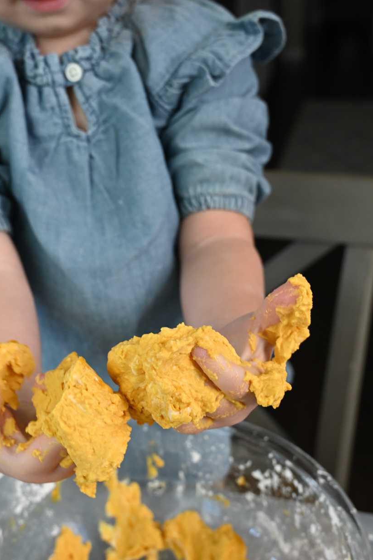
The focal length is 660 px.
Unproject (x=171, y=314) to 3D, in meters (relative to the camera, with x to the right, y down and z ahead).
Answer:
(-0.02, 0.04, 0.72)

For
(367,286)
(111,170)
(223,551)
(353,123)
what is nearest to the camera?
(223,551)

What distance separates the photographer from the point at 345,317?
32.7 inches

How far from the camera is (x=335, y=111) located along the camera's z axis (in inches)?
120

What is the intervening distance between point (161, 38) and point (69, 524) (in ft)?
1.51

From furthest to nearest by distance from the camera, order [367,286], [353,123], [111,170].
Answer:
[353,123], [367,286], [111,170]

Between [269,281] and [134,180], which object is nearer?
[134,180]

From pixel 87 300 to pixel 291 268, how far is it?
11.7 inches

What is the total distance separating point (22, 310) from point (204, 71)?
28 cm

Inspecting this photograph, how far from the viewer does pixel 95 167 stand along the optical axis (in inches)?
24.9

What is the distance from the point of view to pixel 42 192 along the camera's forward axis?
62 cm

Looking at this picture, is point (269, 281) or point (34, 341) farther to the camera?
point (269, 281)

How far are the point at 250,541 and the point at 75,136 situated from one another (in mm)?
401

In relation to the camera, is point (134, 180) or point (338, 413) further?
point (338, 413)

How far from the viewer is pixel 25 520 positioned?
557 mm

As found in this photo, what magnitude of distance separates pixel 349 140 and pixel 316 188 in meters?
2.14

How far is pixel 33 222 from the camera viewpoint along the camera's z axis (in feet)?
2.06

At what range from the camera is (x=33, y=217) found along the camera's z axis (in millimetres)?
627

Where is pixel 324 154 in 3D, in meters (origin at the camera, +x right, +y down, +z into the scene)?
(0.56, -0.51, 2.69)

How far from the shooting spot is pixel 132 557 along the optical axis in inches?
22.2

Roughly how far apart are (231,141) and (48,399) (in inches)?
13.4

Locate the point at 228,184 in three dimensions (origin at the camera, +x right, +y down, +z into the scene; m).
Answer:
(0.04, -0.09, 0.62)

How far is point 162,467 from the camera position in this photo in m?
0.60
